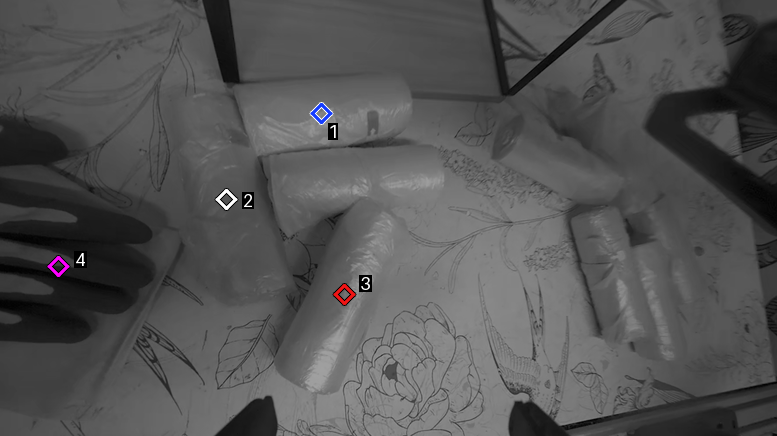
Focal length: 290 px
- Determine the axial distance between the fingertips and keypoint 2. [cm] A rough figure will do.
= 13
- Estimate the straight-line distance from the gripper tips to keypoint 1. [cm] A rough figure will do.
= 21
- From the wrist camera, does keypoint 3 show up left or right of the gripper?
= left
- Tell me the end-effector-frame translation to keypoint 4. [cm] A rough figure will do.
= 20 left, 0 up and 9 forward
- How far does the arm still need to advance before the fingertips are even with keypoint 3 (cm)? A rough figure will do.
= 12
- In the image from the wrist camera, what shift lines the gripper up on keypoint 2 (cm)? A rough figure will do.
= 11 left and 3 up
